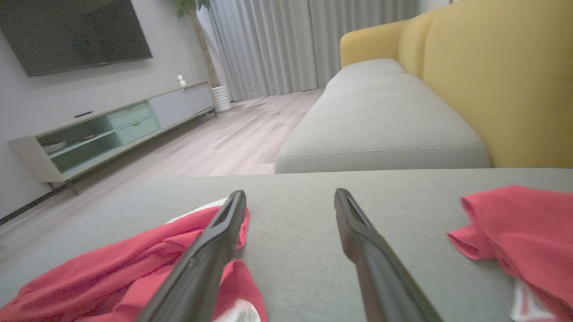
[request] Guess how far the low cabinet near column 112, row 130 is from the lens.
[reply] 190.3 centimeters.
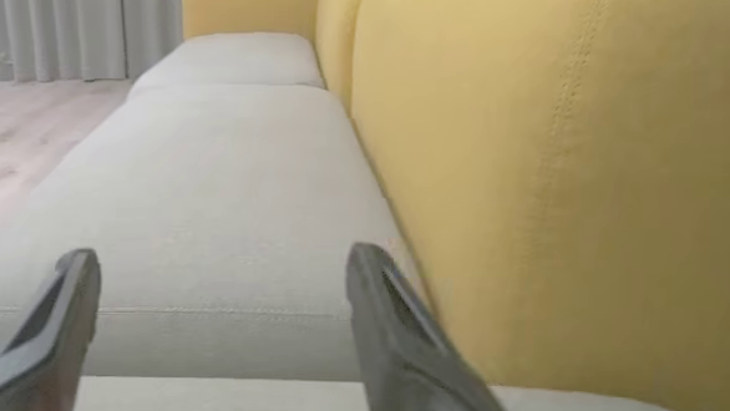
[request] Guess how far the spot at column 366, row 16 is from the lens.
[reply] 142.1 centimeters.
